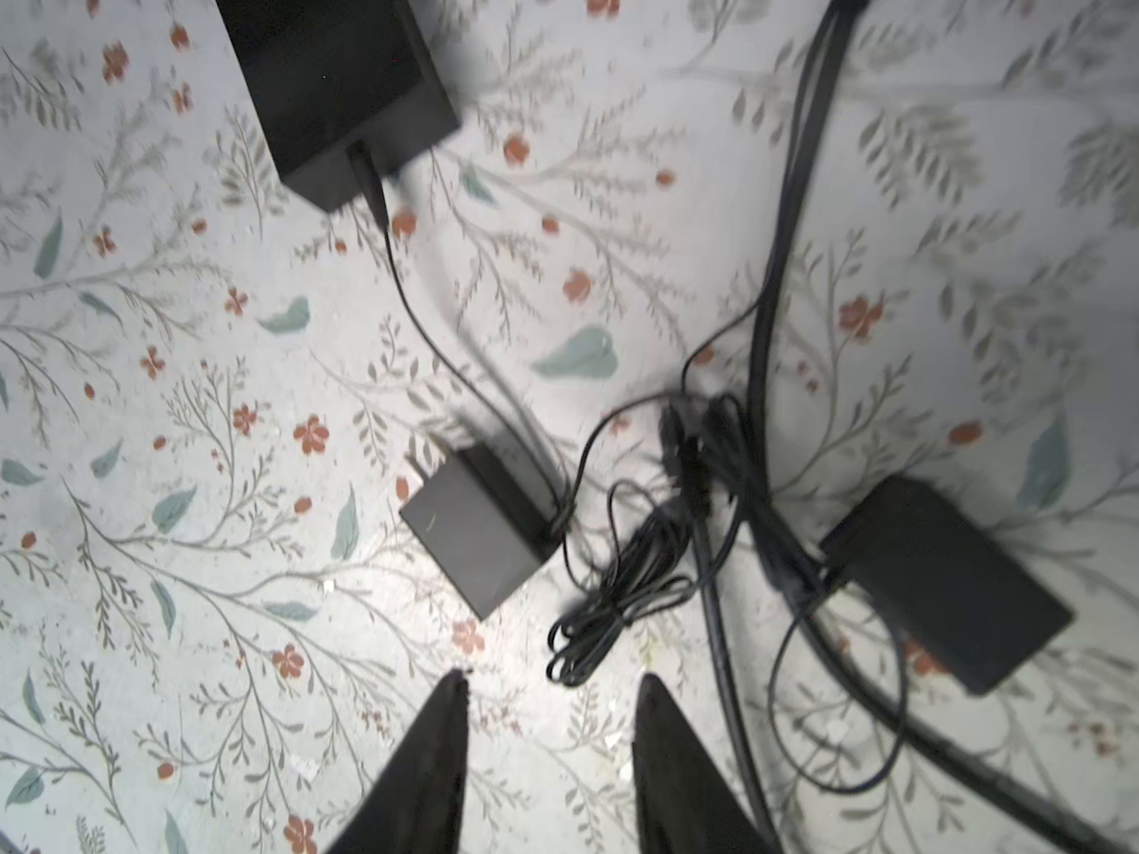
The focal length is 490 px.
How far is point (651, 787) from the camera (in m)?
0.077
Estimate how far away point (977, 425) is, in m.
0.156
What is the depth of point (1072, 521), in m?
0.150
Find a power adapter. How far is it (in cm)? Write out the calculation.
Position in the image: (472, 516)
Opposite edges: (434, 473), (523, 581)
Span in the image = √((523 − 434)² + (581 − 473)²) = 140 px
Real span ≈ 4.7 cm
Distance = focal length × real span ÷ span in the image = 490 × 4.7 ÷ 140 = 16.4 cm
